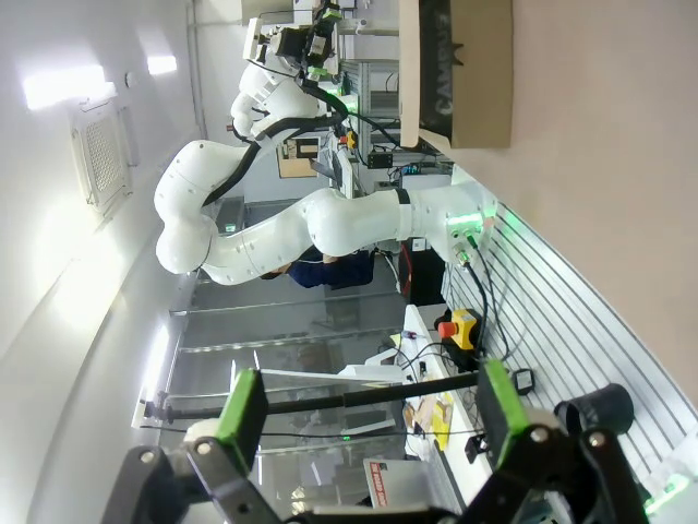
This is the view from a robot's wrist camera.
How much farther from the camera is pixel (152, 336) than pixel (104, 146) (meters)? Round it. Estimated 0.8 metres.
Estimate how far from the lens pixel (168, 33) is. [meters] Round it. 3.5 metres from the camera.
What's the camera depth reading for pixel (230, 311) (meters)? Round it. Estimated at 4.0 metres.
What's the distance from my viewpoint to pixel (488, 22) (meters)? Round it. The depth is 0.4 metres.
Estimate how far from the lens pixel (140, 37) is. [meters] Round it. About 2.8 metres from the camera.
